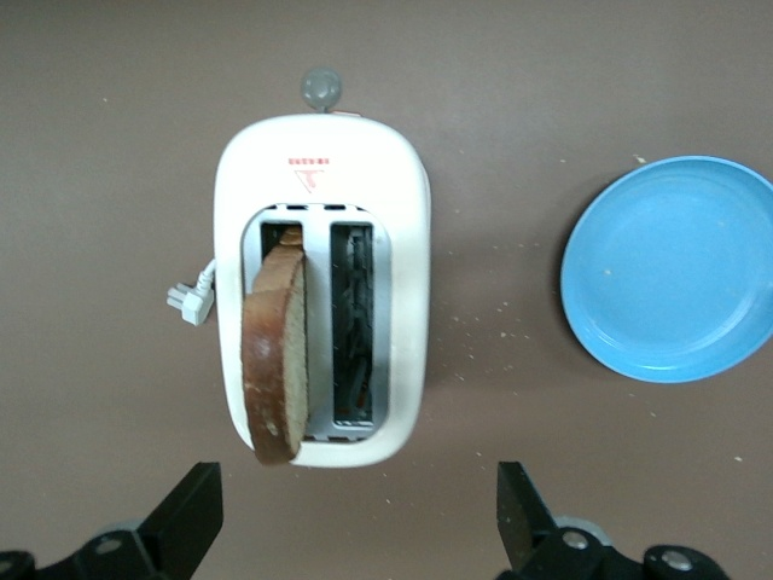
**how far is the slice from the camera along each axis (x right, y forward, z up)? give three numbers in centimetres.**
(-5.4, 21.7, -0.6)

